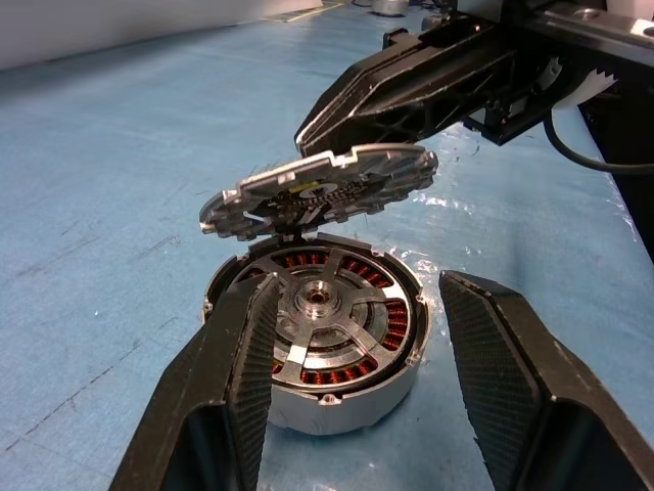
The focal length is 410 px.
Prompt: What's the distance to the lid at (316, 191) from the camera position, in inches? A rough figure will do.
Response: approx. 5 inches

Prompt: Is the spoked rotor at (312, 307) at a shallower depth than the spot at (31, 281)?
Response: yes

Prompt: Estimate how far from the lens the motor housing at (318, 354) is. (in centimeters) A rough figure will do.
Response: approx. 14 centimeters

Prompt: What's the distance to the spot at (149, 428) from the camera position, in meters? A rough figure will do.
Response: approx. 0.06 meters

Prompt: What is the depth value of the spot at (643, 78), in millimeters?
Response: approx. 98 millimeters

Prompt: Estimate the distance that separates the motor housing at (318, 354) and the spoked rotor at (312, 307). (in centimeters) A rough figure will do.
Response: approx. 2 centimeters

